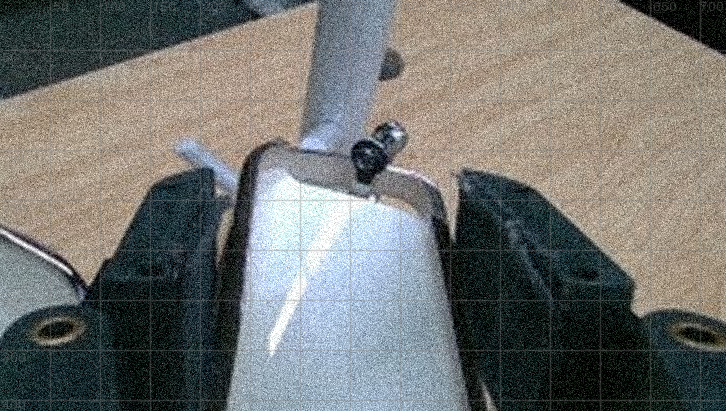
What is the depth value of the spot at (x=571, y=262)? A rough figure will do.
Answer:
8 centimetres
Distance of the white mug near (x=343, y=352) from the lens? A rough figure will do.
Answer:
8 centimetres
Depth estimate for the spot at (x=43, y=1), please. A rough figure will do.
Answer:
159 centimetres
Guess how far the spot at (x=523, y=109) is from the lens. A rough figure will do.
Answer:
45 centimetres
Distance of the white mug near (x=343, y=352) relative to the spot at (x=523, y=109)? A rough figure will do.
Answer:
39 centimetres
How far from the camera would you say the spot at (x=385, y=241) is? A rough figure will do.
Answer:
9 centimetres
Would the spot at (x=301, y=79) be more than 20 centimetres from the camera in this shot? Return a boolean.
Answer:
true
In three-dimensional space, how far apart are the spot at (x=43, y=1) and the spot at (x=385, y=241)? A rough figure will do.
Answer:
180 centimetres
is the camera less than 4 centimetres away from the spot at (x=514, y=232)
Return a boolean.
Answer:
false
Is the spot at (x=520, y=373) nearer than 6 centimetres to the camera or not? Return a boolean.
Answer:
false
